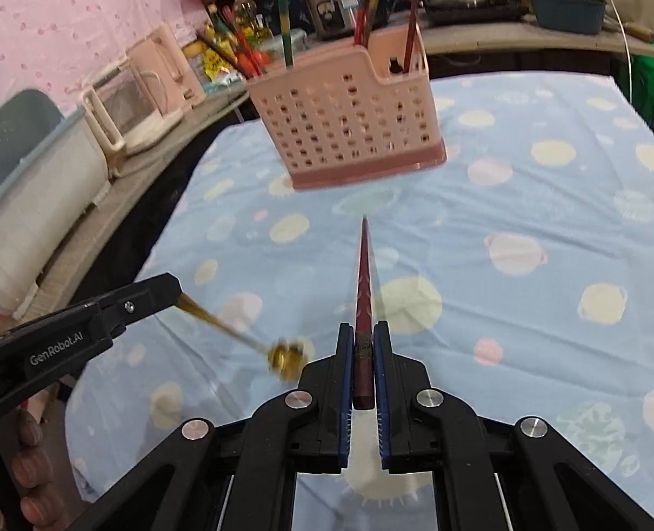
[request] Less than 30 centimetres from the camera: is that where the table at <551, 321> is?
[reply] yes
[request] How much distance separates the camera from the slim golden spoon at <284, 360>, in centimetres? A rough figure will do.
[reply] 25 centimetres
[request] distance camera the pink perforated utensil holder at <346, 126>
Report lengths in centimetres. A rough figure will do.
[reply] 32 centimetres
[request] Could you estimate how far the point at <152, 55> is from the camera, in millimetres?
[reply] 612 millimetres
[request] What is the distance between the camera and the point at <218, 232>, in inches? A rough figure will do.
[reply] 16 inches
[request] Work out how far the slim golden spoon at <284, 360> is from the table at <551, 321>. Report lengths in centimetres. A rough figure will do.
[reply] 19 centimetres
